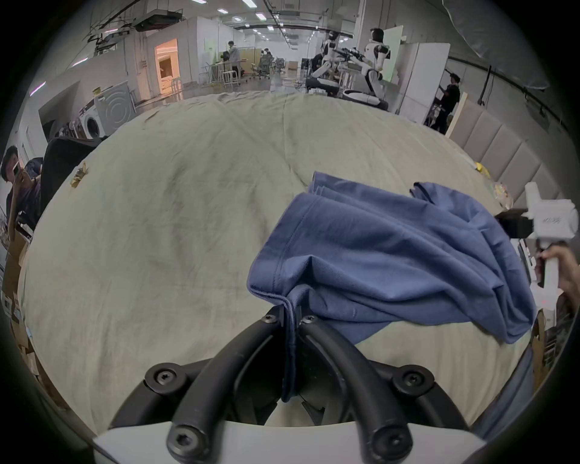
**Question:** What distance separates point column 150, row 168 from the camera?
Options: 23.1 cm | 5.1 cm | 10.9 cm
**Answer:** 23.1 cm

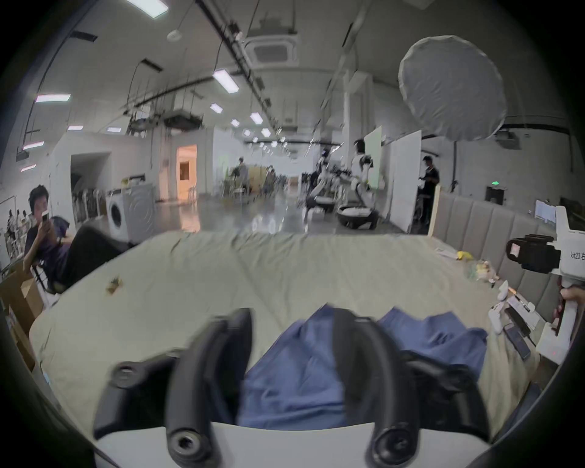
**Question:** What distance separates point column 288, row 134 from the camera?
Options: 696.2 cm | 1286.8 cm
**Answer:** 696.2 cm

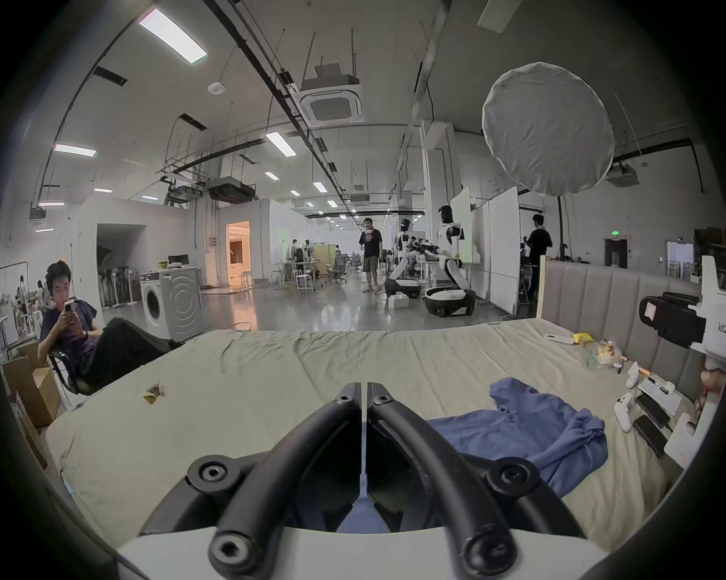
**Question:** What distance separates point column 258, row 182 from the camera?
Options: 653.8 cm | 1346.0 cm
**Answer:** 653.8 cm

